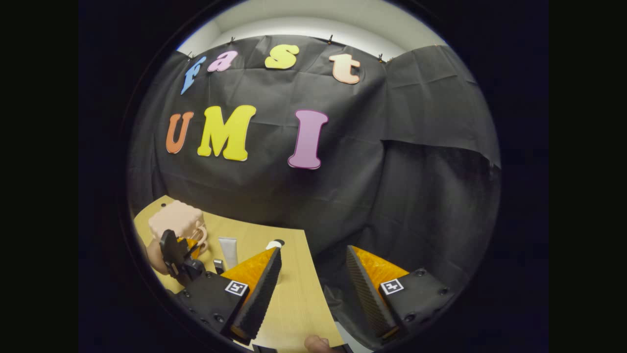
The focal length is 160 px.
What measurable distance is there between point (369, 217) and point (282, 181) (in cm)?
58.9

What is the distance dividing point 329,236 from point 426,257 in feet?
1.878

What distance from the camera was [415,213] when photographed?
660 mm

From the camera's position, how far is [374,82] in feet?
2.358

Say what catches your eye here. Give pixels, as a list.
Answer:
- suitcase (176,219)

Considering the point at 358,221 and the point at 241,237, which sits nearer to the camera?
the point at 241,237

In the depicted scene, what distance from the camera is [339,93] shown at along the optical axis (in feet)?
2.295

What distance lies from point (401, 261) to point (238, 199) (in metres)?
0.943

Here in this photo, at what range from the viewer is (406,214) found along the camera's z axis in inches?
28.03

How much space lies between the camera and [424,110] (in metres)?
0.550

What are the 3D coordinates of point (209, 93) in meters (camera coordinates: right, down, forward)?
(-0.581, -0.638, 0.621)

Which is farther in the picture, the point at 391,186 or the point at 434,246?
the point at 391,186

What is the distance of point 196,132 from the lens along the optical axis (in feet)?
2.182

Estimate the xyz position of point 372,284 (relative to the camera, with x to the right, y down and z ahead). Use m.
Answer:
(0.037, 0.063, 0.076)

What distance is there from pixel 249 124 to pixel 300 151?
30.0 centimetres

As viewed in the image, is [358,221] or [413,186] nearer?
[413,186]

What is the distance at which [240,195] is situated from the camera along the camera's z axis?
0.767m

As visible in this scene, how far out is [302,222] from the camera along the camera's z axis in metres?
0.858
